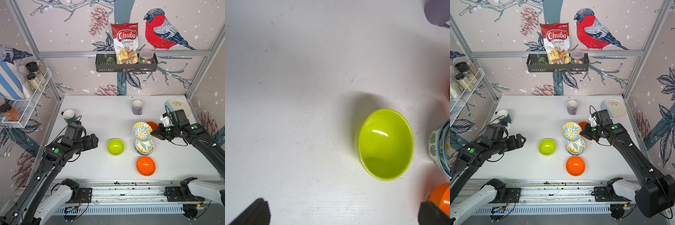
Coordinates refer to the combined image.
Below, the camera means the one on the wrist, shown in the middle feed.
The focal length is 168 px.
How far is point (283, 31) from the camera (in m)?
0.292
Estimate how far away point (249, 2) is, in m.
0.276
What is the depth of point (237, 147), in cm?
24.8
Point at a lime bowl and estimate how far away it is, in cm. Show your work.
Pixel: (385, 144)
Edges: (357, 145), (413, 145)
Size in the image = 413 − 357 = 56 px
Physical size ≈ 10.1 cm
Depth = focal length × physical size ÷ size in the image = 168 × 10.1 ÷ 56 = 30.3 cm
